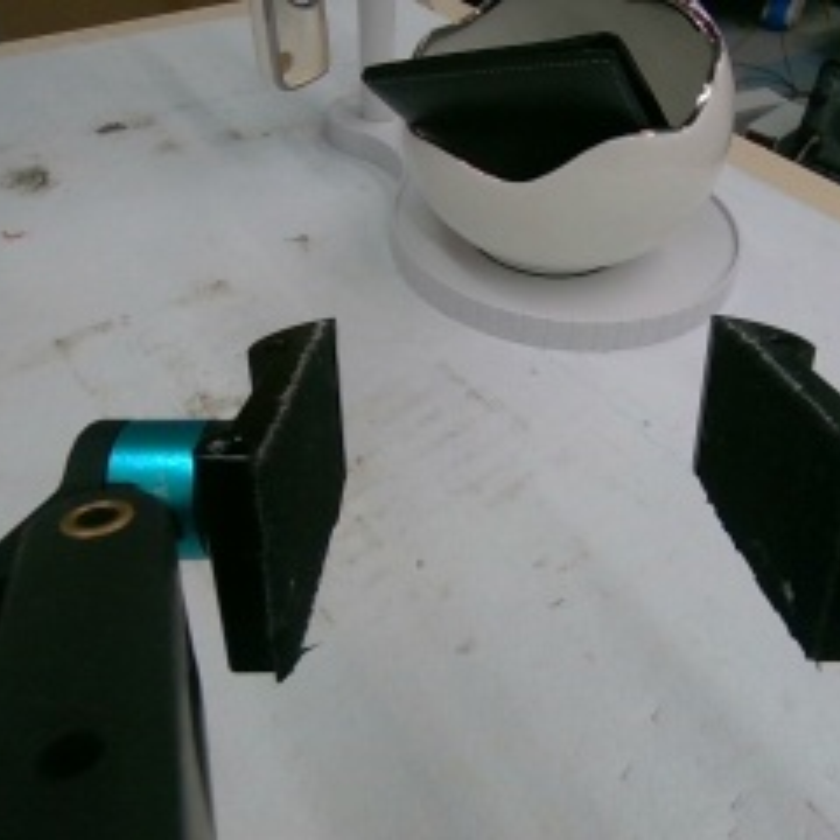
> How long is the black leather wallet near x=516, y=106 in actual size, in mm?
about 92 millimeters
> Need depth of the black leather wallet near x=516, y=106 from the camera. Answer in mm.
about 267 millimeters
